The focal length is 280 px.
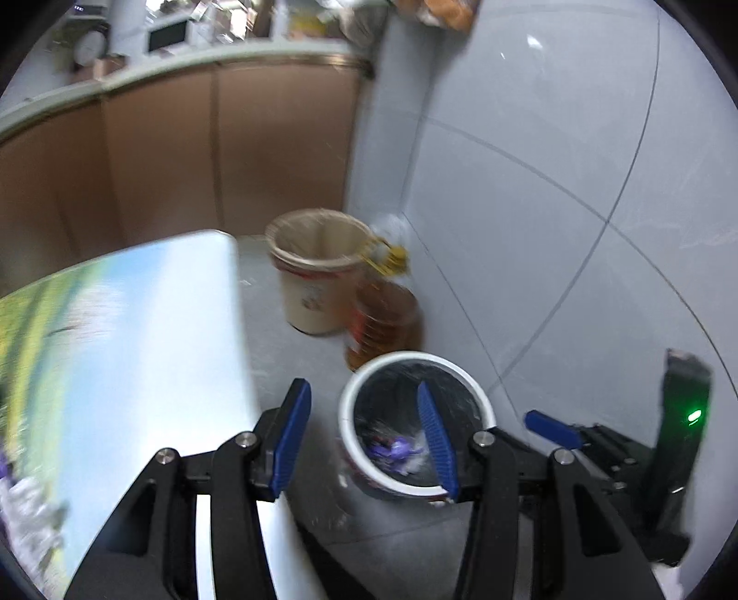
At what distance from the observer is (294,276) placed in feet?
2.142

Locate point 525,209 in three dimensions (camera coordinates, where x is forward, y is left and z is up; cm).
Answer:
(34.6, -23.2, 14.7)

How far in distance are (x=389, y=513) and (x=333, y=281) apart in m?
0.539

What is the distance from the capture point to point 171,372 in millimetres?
183

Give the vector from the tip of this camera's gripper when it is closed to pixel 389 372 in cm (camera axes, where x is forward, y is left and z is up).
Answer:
(34.8, -4.1, -7.2)

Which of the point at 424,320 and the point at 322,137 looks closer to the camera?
the point at 424,320

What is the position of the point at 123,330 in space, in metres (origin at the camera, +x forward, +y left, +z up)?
(0.198, 0.232, -0.019)

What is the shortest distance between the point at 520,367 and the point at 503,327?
71 mm

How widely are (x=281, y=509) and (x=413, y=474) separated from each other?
0.441m

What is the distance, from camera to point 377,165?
71.1 centimetres

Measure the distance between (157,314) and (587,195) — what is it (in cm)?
48.1

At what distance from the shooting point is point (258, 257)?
1042 mm

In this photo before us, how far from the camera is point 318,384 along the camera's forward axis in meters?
0.707

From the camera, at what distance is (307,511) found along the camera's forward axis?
47.0 centimetres

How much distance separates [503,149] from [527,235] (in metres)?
0.153

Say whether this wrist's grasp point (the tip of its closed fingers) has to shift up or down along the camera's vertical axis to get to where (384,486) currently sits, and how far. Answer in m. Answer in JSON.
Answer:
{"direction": "down", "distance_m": 0.193}

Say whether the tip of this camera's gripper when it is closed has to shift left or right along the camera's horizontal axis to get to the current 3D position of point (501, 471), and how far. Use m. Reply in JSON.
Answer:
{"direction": "right", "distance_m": 0.036}

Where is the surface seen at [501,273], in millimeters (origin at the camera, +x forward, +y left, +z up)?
(415, -217, 59)

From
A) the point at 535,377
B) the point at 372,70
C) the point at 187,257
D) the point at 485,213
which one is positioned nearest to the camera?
the point at 187,257

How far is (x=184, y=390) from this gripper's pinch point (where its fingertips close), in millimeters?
146

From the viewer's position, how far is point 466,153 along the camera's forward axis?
18.57 inches

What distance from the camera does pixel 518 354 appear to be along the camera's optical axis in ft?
1.240

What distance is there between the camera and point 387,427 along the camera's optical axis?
571mm

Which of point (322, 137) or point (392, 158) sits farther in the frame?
point (322, 137)

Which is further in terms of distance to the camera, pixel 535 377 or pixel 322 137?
pixel 322 137

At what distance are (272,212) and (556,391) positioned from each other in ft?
3.194

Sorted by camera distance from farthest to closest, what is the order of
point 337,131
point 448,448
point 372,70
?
point 337,131 > point 372,70 > point 448,448
